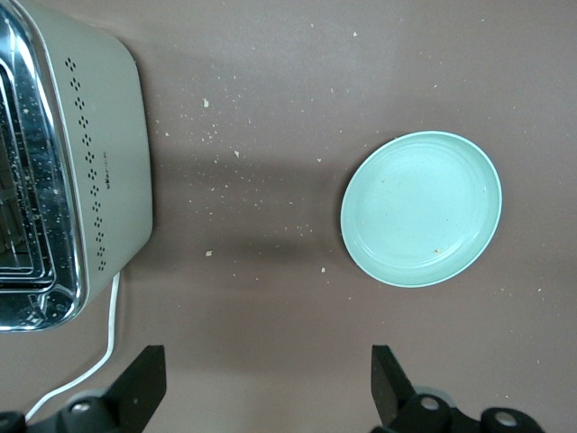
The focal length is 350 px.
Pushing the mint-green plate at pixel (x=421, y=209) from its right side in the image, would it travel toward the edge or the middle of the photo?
the middle

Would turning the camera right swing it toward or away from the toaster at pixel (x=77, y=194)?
away from

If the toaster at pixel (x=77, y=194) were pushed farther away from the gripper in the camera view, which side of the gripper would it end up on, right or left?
left

